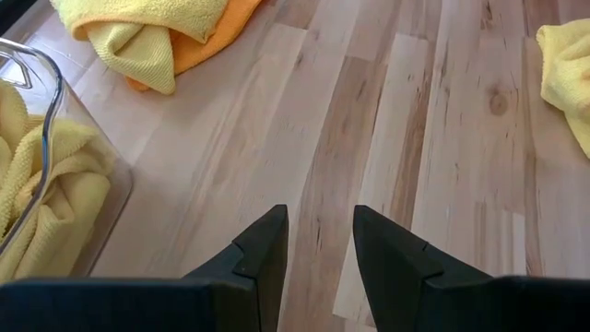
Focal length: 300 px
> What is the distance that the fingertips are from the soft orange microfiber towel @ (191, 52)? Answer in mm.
233
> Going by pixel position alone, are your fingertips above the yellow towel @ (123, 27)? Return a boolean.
false
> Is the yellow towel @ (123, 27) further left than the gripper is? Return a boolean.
true
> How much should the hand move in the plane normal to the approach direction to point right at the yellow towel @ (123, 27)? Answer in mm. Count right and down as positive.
-149, -81
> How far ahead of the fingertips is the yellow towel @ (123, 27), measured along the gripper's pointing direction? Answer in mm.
163
